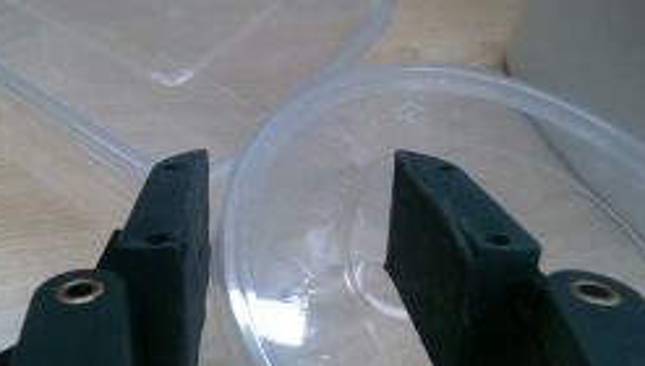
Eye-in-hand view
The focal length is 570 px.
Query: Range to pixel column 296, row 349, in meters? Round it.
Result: About 0.17 meters from the camera.
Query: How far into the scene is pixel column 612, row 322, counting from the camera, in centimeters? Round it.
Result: Depth: 7 centimeters.
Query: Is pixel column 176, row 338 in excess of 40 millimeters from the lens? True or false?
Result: True.
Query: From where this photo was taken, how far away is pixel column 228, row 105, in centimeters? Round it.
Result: Roughly 23 centimeters from the viewpoint.
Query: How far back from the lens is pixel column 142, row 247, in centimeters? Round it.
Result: It's about 7 centimeters away.
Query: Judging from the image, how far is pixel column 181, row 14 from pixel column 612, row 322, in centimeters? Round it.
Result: Close to 24 centimeters.
